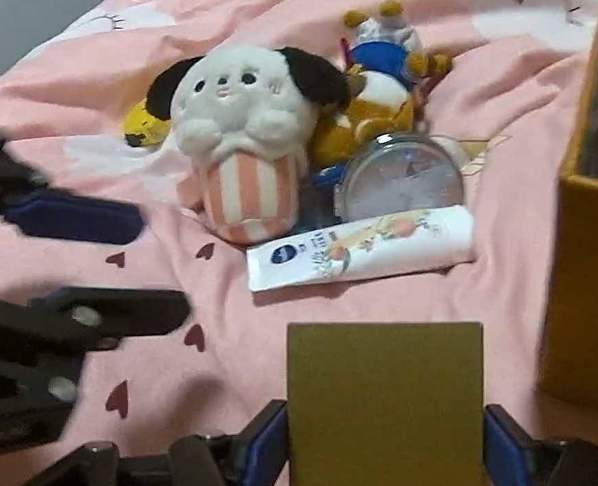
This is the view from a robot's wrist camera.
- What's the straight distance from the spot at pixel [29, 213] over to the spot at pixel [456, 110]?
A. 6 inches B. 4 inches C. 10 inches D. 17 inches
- C
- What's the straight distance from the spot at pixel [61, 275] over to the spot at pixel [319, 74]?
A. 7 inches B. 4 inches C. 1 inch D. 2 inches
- A
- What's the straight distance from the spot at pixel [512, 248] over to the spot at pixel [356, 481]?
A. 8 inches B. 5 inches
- B
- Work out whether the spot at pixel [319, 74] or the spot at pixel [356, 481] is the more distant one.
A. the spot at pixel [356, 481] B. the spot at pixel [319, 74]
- B
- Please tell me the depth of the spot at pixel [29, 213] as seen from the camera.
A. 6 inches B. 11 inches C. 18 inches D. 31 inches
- A
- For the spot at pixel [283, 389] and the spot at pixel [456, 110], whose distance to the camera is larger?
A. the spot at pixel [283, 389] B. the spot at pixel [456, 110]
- B
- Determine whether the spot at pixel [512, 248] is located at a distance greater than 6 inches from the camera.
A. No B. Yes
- B
